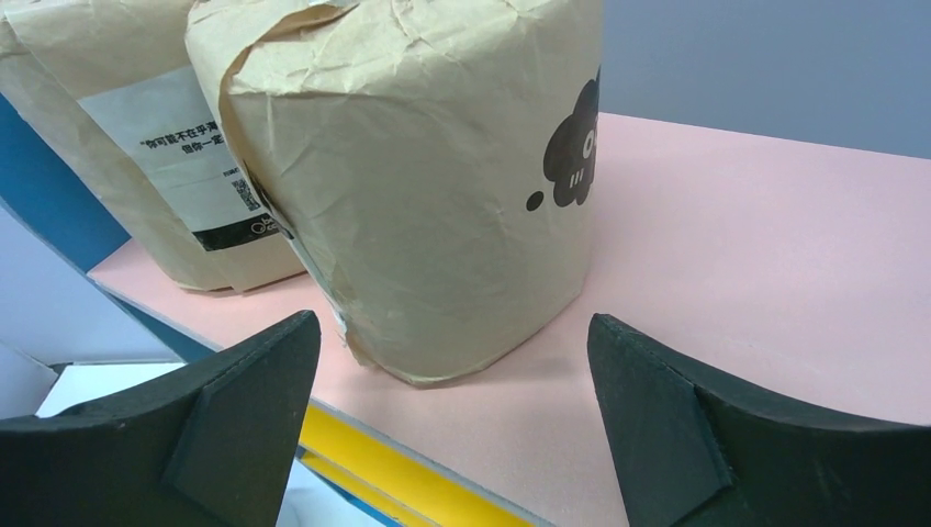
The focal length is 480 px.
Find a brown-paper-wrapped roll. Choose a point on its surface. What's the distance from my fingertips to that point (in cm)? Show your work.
Where the fingertips would meet: at (452, 321), depth: about 14.9 cm
Brown-paper-wrapped roll: at (405, 109), depth: about 8.9 cm
Forward = object depth - fingertip depth = 8.9 - 14.9 = -6.0 cm
Right of the fingertips: about -0.8 cm
Down from the fingertips: about -4.7 cm
Total distance = sqrt(forward^2 + right^2 + down^2) = sqrt((-6.0)^2 + (-0.8)^2 + (-4.7)^2) = 7.7 cm
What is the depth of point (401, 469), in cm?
27.6
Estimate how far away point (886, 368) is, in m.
0.145
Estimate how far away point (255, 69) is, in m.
0.090
